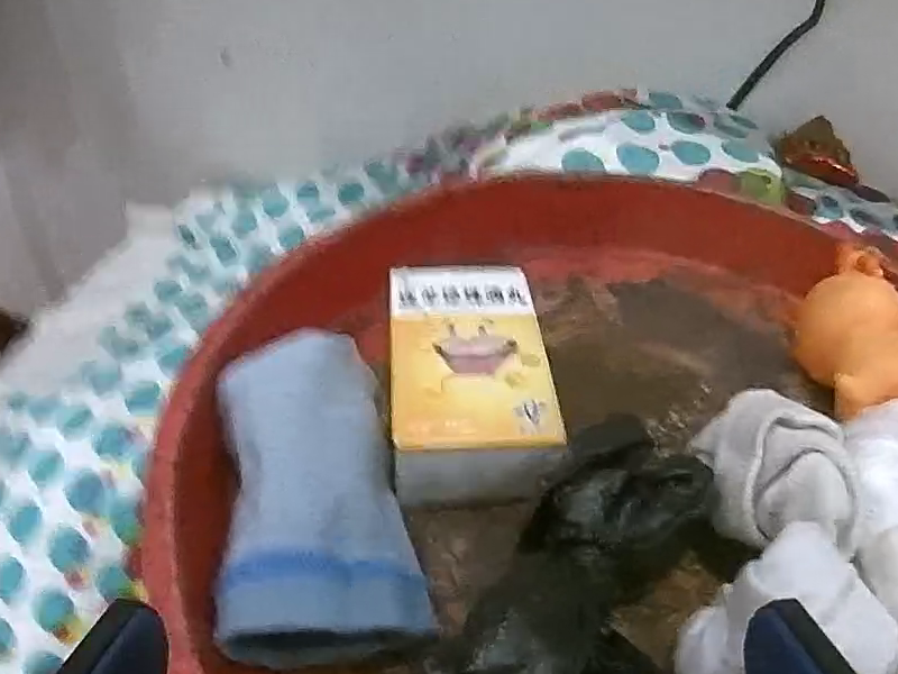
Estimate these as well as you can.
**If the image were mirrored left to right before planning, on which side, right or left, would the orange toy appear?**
left

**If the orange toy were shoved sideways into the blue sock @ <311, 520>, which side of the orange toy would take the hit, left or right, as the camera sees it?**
left

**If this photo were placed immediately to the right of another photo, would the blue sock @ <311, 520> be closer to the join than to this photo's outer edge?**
yes

